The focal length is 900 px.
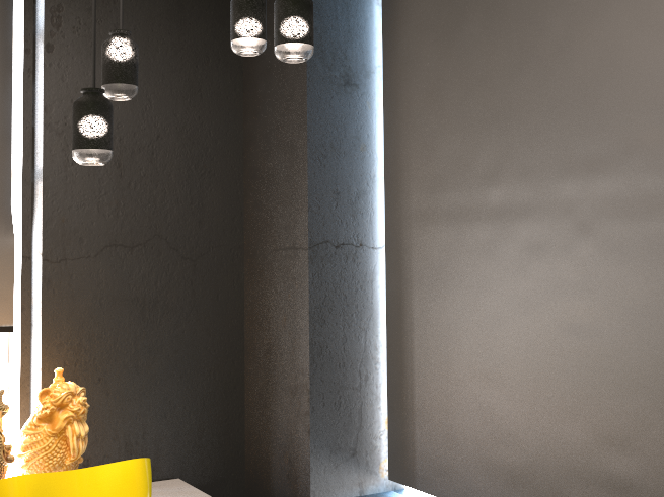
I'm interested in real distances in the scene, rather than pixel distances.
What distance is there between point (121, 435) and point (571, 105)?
2.68 metres

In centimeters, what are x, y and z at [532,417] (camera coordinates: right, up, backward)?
(80, -67, -369)

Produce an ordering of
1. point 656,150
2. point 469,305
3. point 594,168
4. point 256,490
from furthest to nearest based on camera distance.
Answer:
point 256,490 → point 469,305 → point 594,168 → point 656,150

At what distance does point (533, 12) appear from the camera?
3.65 meters

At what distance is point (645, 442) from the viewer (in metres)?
3.24

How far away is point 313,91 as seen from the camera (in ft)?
14.3

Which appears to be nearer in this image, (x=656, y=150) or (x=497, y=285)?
(x=656, y=150)

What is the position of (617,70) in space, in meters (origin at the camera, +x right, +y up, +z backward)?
(1.04, 0.65, -3.31)

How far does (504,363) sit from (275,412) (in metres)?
1.32

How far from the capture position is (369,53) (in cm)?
453

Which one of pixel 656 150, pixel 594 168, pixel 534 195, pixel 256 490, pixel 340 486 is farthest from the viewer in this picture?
pixel 256 490

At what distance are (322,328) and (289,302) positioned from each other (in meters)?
0.24

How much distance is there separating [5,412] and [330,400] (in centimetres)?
151

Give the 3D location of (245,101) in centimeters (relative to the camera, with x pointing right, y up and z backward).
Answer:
(-47, 81, -488)

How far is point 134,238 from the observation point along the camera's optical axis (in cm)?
456

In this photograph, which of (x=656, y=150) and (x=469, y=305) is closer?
(x=656, y=150)

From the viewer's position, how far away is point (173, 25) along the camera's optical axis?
4.68 meters

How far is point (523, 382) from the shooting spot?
3.73 metres

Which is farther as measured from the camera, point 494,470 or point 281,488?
point 281,488

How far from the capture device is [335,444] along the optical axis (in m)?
4.39

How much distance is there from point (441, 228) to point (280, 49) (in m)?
21.3

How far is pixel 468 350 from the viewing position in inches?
158

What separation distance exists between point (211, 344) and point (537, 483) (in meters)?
1.88
